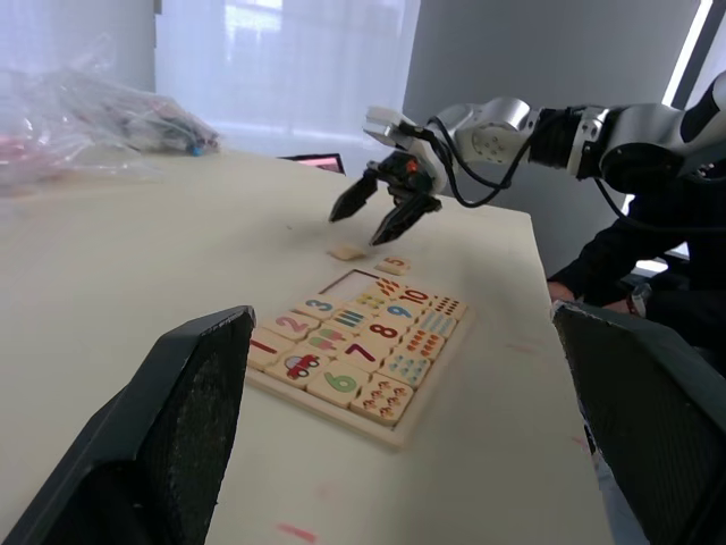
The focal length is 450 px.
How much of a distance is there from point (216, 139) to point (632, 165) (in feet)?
2.192

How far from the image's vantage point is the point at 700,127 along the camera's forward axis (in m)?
0.369

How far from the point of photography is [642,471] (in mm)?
71

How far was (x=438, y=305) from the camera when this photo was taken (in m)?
0.385

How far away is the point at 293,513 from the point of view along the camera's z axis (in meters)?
0.187

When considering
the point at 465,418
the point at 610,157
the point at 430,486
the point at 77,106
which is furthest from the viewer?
the point at 77,106

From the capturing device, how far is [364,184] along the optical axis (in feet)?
1.635

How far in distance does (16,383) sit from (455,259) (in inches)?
16.09

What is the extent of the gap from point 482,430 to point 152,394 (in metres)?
0.228

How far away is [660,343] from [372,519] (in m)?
0.158

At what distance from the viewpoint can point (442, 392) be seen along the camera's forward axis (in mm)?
281

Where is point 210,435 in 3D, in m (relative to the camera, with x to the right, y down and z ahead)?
(-0.026, 0.028, 0.075)

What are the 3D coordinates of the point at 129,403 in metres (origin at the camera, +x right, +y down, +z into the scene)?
(-0.032, 0.018, 0.061)

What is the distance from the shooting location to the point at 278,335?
30.3cm

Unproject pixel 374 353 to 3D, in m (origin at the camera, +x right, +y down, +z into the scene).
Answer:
(0.008, 0.055, 0.301)

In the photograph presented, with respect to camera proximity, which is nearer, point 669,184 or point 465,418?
point 465,418

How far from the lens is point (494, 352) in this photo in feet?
1.103

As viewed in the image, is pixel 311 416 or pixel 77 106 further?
pixel 77 106

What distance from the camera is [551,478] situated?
23.0cm

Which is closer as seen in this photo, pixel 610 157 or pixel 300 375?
pixel 300 375

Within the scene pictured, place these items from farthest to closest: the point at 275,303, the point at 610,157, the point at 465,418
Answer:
1. the point at 610,157
2. the point at 275,303
3. the point at 465,418

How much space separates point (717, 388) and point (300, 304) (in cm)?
30.1

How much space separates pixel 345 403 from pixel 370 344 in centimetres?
6.5
